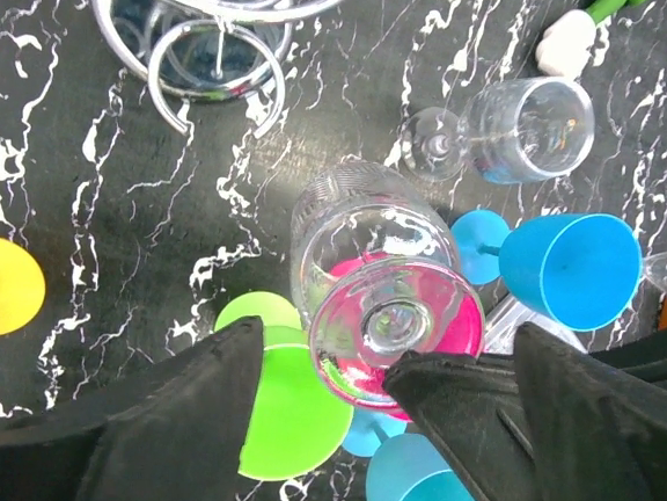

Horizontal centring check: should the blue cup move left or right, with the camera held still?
left

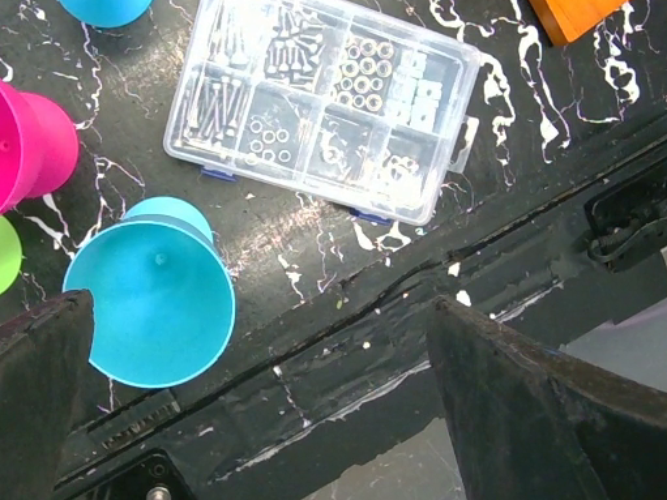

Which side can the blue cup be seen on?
left

